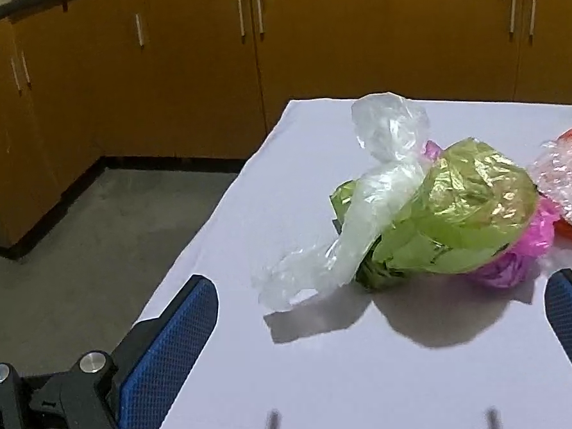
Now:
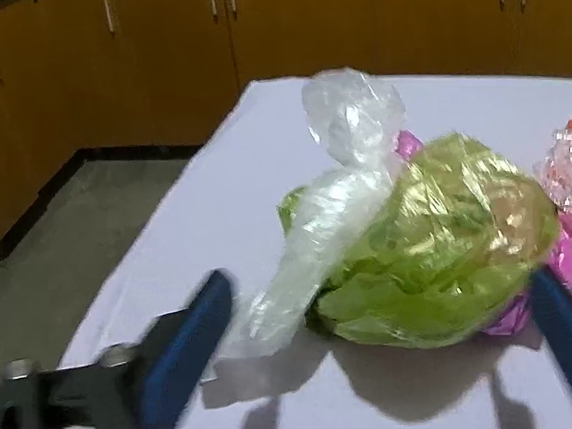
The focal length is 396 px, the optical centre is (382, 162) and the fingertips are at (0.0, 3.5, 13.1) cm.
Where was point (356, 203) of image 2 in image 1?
[399, 186]
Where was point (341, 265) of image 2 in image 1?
[390, 224]
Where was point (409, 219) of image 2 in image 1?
[439, 193]
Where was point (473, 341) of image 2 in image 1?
[482, 288]
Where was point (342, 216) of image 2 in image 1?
[389, 193]
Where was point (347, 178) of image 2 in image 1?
[392, 169]
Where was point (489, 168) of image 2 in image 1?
[493, 161]
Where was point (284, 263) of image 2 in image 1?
[348, 224]
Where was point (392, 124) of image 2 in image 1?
[422, 135]
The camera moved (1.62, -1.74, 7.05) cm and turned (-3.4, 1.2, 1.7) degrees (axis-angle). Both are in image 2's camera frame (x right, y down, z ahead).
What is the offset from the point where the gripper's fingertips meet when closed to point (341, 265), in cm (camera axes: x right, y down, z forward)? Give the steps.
Same point in image 1: (390, 224)
Lens distortion: small
Without the rotation = (390, 224) rotated by (3.4, -1.2, -1.7) degrees = (383, 200)
Shift in y = 200 − 265 = -65 px
Pixels from centre = 200 − 162 = 38 px
Depth = (focal length × move down − pixels from centre × move ahead) / shift = (396 × (-1.74) − 38 × 7.05) / (-65) = (-689.04 − 267.9) / (-65) = -956.94 / (-65) = 14.7 cm
Right of the camera = (x − centre x) × depth / focal length = (341 − 382) × 14.7 / 396 = -1.5 cm
Down from the camera = (y − centre y) × depth / focal length = (265 − 162) × 14.7 / 396 = 3.8 cm
From the fingertips = (right, down, depth) − fingertips = (-1.5, 3.8, 14.7) − (0.0, 3.5, 13.1) = (-1.5, 0.3, 1.6) cm
Between the fingers? maybe
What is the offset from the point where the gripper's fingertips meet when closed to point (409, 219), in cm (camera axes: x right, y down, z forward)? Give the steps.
Same point in image 1: (439, 193)
Lens distortion: small
Without the rotation = (439, 193) rotated by (3.4, -1.2, -1.7) degrees = (431, 168)
Shift in y = 168 − 219 = -51 px
Pixels from centre = 168 − 162 = 6 px
Depth = (focal length × move down − pixels from centre × move ahead) / shift = (396 × (-1.74) − 6 × 7.05) / (-51) = (-689.04 − 42.3) / (-51) = -731.34 / (-51) = 14.3 cm
Right of the camera = (x − centre x) × depth / focal length = (409 − 382) × 14.3 / 396 = 1.0 cm
Down from the camera = (y − centre y) × depth / focal length = (219 − 162) × 14.3 / 396 = 2.1 cm
From the fingertips = (right, down, depth) − fingertips = (1.0, 2.1, 14.3) − (0.0, 3.5, 13.1) = (1.0, -1.4, 1.2) cm
Between the fingers? no
